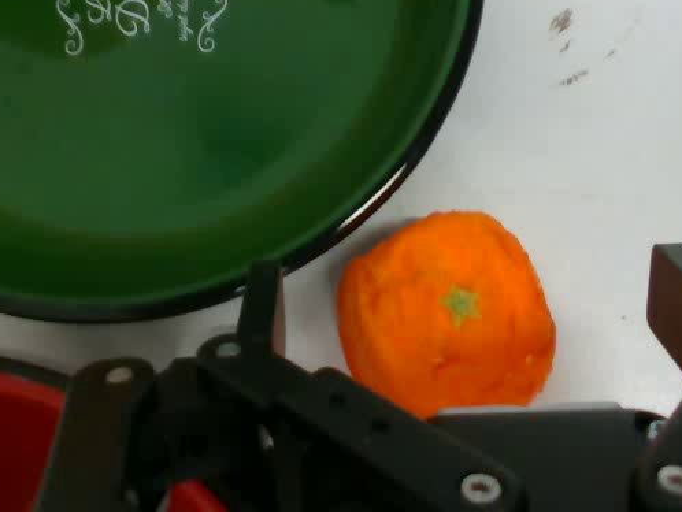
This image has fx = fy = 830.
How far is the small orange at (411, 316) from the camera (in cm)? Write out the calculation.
Real size ≈ 5.5 cm
Edge pixels: (337, 326), (545, 300)
Size in pixels = sqrt((545 - 337)^2 + (326 - 300)^2) = 210 px
Depth = focal length * real size / size in pixels = 830 * 5.5 / 210 = 21.7 cm
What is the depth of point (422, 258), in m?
0.210
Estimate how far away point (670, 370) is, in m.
0.247
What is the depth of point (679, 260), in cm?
17.1
